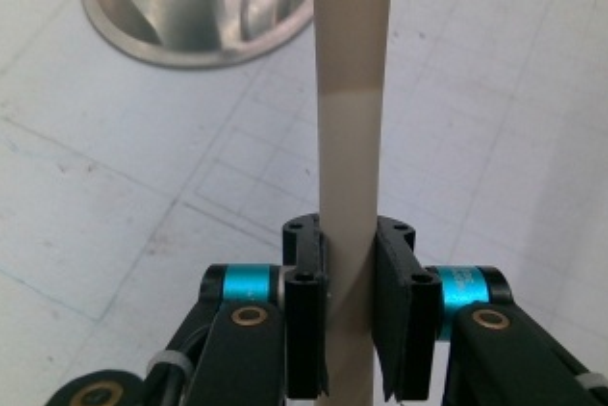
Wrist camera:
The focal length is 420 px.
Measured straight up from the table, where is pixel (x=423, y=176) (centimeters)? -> Its height is 0 cm.
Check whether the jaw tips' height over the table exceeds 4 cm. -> Yes.
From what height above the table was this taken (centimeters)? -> It's 18 cm up.
